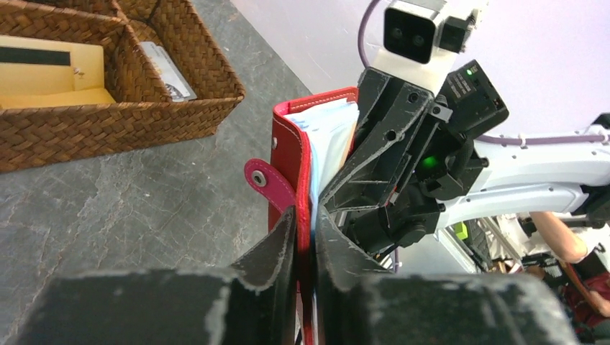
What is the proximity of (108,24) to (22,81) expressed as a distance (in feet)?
0.28

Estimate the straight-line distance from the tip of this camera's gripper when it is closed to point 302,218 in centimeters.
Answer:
4.3

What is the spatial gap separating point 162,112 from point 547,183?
470 mm

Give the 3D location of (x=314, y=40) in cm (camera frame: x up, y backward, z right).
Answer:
(28.6, -66.7, 1.0)

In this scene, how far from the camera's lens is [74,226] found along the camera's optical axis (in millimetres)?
250

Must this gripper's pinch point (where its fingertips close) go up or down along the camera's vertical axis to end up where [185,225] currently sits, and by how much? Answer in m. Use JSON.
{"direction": "down", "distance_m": 0.035}

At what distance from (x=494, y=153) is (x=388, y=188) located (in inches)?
7.57

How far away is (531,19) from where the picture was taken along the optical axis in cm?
54.6

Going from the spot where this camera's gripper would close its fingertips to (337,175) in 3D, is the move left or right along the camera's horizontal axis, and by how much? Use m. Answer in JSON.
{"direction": "right", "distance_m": 0.020}

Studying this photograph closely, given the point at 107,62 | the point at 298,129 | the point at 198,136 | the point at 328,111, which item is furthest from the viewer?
the point at 198,136

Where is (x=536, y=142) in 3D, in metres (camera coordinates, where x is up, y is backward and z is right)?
(0.037, -0.373, 0.275)

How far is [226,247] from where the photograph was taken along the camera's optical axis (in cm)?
34.1

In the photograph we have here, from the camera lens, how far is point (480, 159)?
0.36m

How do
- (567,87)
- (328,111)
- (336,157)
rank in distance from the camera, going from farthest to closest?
1. (567,87)
2. (336,157)
3. (328,111)

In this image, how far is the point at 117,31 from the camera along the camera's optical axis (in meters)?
0.29

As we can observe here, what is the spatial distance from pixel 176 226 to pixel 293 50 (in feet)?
1.67

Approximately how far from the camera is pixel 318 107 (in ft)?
0.56

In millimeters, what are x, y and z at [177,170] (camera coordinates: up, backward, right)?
(3, -345, -148)

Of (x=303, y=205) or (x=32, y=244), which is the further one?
(x=32, y=244)

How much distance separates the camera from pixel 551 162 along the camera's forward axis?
36.5 centimetres

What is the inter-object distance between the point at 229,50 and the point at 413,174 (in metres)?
0.38

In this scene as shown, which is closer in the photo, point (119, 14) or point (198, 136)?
point (119, 14)

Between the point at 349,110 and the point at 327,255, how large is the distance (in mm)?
121

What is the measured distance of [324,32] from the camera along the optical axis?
0.65 m

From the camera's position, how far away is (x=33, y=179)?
0.24 metres

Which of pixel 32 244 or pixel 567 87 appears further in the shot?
pixel 567 87

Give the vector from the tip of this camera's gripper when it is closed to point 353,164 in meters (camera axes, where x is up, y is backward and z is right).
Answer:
(0.025, -0.067, 0.032)
